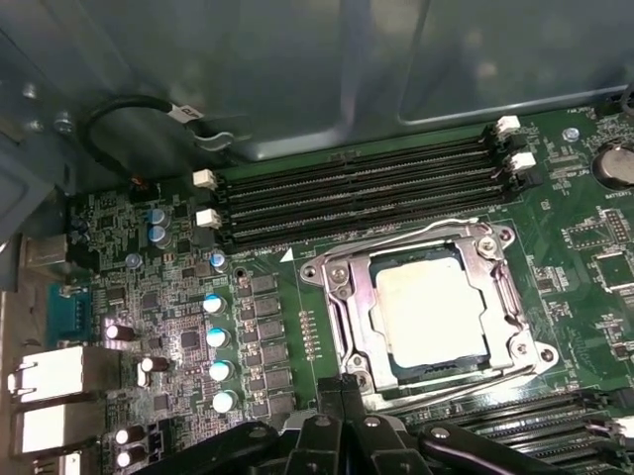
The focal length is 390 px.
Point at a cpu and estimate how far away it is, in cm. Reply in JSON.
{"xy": [431, 312], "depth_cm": 16.8}
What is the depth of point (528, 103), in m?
0.200
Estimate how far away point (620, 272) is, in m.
0.179
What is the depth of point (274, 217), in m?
0.189
